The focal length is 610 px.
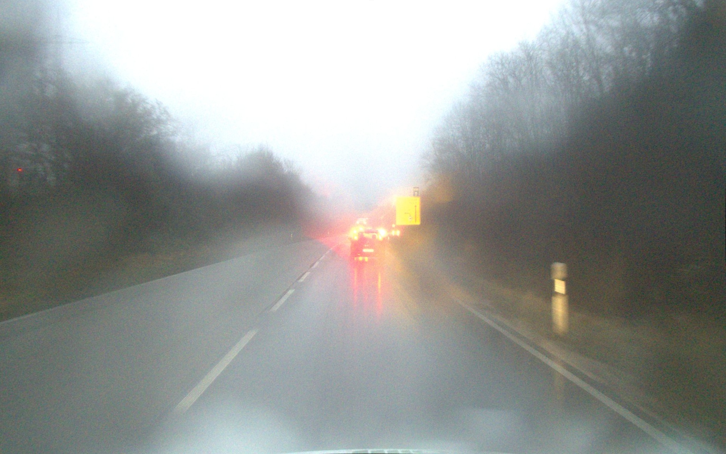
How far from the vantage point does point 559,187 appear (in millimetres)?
22238

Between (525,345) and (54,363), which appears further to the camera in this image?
(525,345)

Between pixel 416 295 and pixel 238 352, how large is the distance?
5071 cm

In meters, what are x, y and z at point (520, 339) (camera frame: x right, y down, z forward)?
(2.09, 1.53, 8.44)

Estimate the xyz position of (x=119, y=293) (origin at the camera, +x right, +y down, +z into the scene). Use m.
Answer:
(-5.65, 1.51, 13.81)

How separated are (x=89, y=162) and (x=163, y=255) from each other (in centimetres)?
489

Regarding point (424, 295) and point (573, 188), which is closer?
point (573, 188)

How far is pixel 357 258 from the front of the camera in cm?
2804

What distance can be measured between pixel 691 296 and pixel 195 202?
30.9 m

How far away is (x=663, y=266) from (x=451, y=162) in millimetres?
44075

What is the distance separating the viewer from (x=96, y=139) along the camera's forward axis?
85.8 feet

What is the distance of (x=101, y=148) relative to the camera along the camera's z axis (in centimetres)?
2711

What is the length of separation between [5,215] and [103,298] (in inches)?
344

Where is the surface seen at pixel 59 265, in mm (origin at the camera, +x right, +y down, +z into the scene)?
(-9392, 1229, 18553)

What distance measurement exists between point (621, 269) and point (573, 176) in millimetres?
5002

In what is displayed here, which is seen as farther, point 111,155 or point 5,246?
point 111,155

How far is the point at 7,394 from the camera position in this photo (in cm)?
561

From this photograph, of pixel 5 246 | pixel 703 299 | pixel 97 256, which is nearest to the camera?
pixel 703 299

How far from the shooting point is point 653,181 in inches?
638

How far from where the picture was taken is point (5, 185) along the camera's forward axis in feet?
62.3

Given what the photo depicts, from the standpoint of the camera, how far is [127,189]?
2804cm

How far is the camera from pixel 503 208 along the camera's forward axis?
33.7m

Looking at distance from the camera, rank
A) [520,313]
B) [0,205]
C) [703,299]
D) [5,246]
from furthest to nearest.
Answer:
[0,205], [5,246], [703,299], [520,313]
